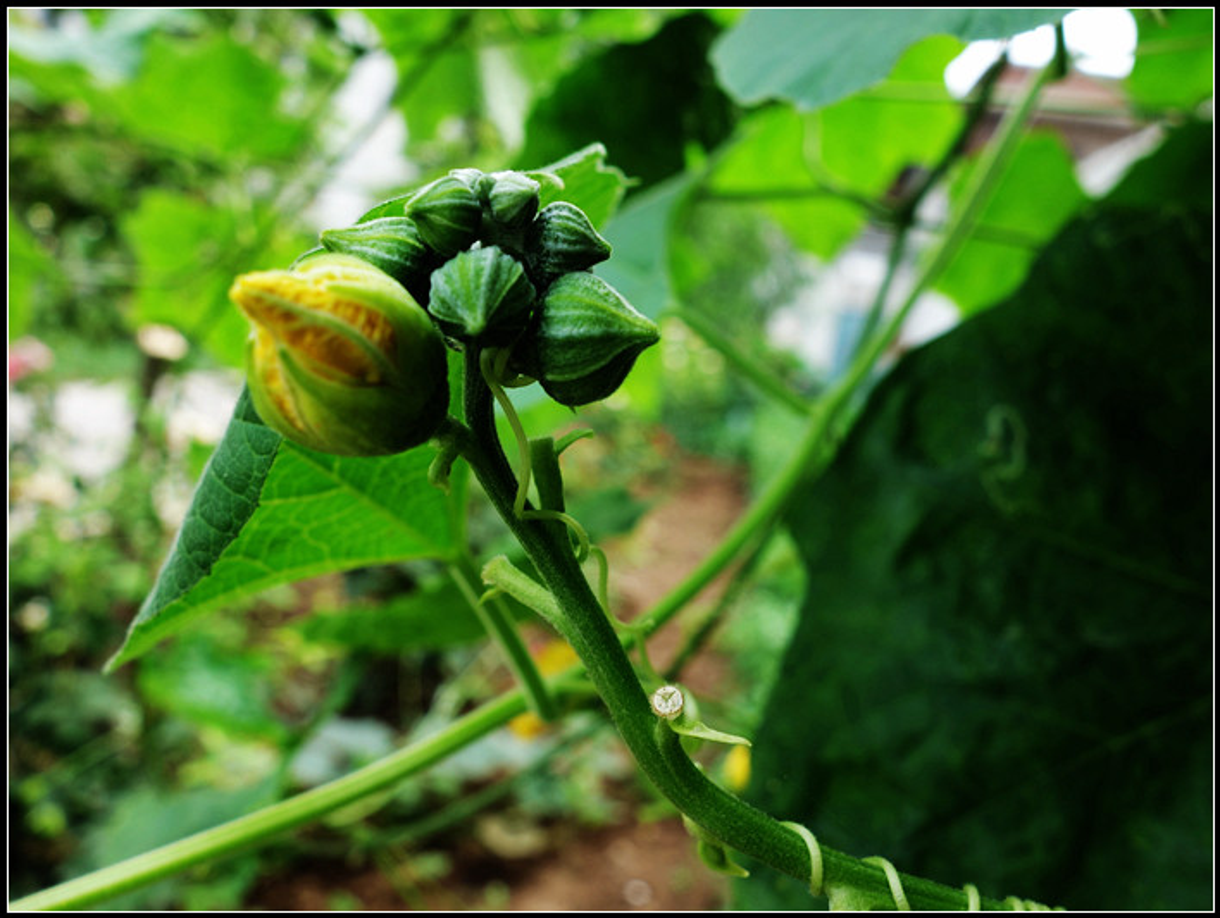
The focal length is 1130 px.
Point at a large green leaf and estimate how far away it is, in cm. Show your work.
Pixel: (1020, 591)
Endpoints: (953, 880), (1108, 209)
Apparent size = √((1108 − 953)² + (880 − 209)²) = 689 px
Real size ≈ 9.9 cm
Depth = focal length × real size / apparent size = 1130 × 9.9 / 689 = 16.2 cm
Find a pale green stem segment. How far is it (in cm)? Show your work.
Pixel: (273, 812)
Endpoints: (9, 910), (562, 677)
Apparent size = √((562 − 9)² + (910 − 677)²) = 600 px
Real size ≈ 7.4 cm
Depth = focal length × real size / apparent size = 1130 × 7.4 / 600 = 13.9 cm
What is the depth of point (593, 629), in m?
0.088
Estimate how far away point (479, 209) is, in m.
0.090
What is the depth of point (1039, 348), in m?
0.168
